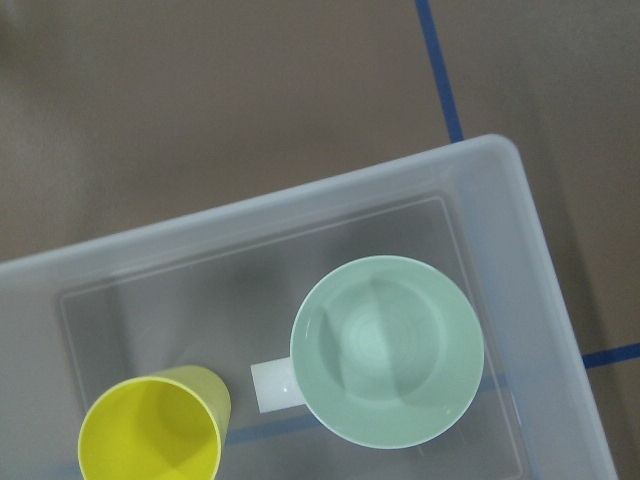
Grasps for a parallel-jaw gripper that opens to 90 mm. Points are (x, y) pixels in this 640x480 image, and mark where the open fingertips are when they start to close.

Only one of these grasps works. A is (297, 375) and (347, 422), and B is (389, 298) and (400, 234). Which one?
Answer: B

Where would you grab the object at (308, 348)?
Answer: [[399, 300], [408, 237]]

